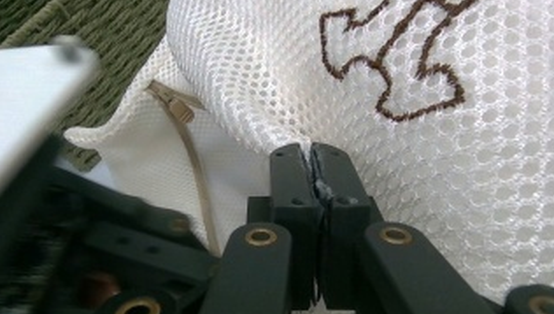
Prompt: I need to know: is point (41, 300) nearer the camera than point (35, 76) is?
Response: no

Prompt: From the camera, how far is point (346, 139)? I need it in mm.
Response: 116 millimetres

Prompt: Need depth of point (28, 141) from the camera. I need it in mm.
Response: 73 millimetres

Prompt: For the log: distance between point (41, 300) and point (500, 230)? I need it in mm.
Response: 117 millimetres

